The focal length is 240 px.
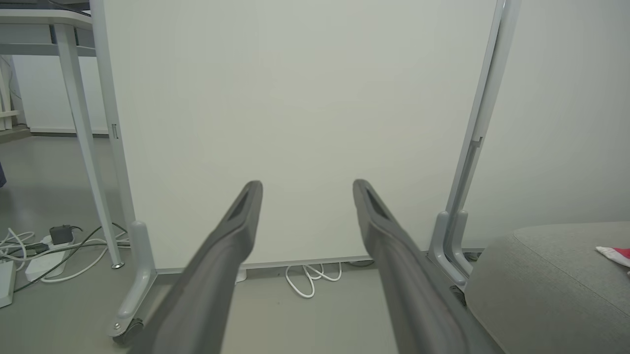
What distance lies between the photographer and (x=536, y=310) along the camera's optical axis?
426mm

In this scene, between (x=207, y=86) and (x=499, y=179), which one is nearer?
(x=207, y=86)

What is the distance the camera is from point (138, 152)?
1.948 feet

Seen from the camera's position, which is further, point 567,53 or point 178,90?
point 567,53

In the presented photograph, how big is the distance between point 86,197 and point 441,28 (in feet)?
5.735

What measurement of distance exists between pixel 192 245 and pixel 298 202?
337mm

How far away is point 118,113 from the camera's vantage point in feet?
1.831

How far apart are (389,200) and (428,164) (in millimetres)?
165

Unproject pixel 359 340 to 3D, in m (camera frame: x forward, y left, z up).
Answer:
(0.616, -0.115, -0.449)

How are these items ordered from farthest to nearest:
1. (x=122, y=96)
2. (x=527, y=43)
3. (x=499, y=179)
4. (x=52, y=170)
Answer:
(x=52, y=170)
(x=499, y=179)
(x=527, y=43)
(x=122, y=96)

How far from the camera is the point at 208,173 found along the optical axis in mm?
640

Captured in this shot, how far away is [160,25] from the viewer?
0.514 m

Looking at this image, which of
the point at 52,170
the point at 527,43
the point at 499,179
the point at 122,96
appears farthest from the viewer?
the point at 52,170

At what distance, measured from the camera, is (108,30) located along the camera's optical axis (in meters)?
0.500

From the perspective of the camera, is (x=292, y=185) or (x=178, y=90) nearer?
(x=178, y=90)

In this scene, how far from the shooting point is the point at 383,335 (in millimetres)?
635

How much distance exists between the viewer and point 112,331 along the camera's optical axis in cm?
53.5

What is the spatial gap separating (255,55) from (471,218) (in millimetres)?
889

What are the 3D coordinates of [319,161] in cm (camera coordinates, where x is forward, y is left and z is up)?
(68.1, -1.4, 2.7)

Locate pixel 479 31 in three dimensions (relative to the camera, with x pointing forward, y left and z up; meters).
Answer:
(0.633, -0.450, 0.382)

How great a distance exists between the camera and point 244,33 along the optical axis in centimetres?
54.8

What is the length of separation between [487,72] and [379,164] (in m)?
0.409

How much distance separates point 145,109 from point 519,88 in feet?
3.430
